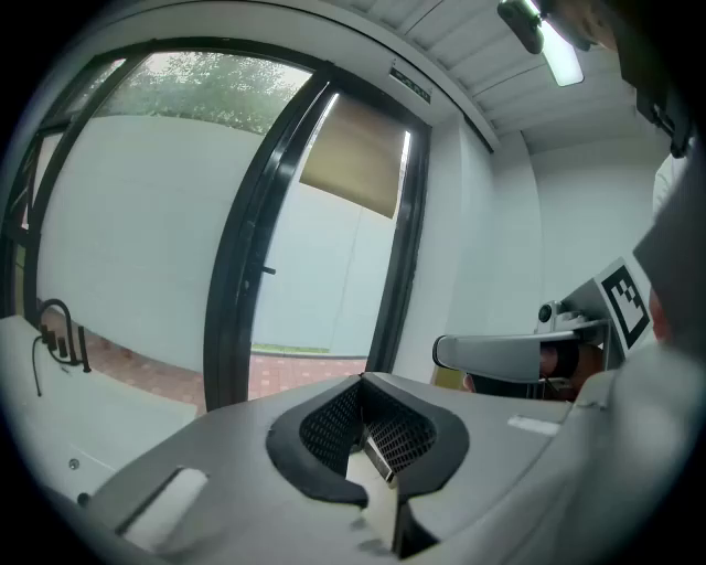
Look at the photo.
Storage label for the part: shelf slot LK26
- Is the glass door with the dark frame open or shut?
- It looks shut.
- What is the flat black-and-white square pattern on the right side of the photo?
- It is a printed square marker, like the ones cameras use for tracking.
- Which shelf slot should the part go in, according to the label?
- Slot LK26
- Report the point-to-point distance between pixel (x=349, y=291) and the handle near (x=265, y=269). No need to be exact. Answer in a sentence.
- The vector from pixel (x=349, y=291) to the handle near (x=265, y=269) has a length of 41 centimeters.
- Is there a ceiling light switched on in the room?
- Yes, it is lit.
